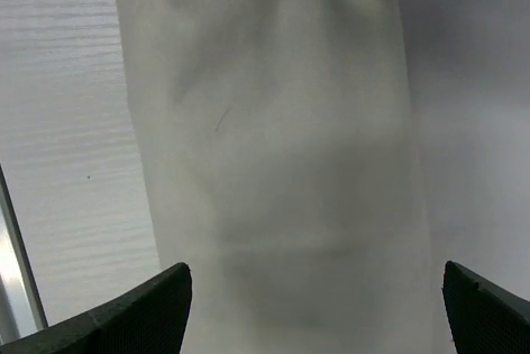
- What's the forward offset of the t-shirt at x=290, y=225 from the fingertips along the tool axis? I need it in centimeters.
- 5.5 cm
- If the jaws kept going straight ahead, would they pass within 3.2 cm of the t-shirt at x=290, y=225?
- no
